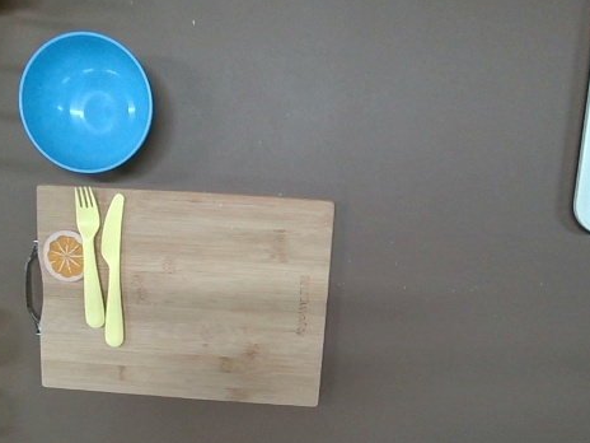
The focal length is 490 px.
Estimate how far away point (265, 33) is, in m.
0.512
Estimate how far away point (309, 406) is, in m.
0.578
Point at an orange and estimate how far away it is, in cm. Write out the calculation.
Position in the image: (65, 246)
Endpoints: (63, 231), (63, 280)
Apparent size = 280 - 231 = 49 px
Actual size ≈ 5.5 cm
Distance = focal length × actual size / apparent size = 490 × 5.5 / 49 = 55.0 cm
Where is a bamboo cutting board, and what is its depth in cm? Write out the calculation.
Position in the image: (225, 273)
Endpoints: (43, 284), (326, 304)
Apparent size = √((326 - 43)² + (304 - 284)²) = 284 px
Actual size ≈ 31.7 cm
Distance = focal length × actual size / apparent size = 490 × 31.7 / 284 = 54.7 cm
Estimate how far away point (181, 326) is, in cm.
55.7
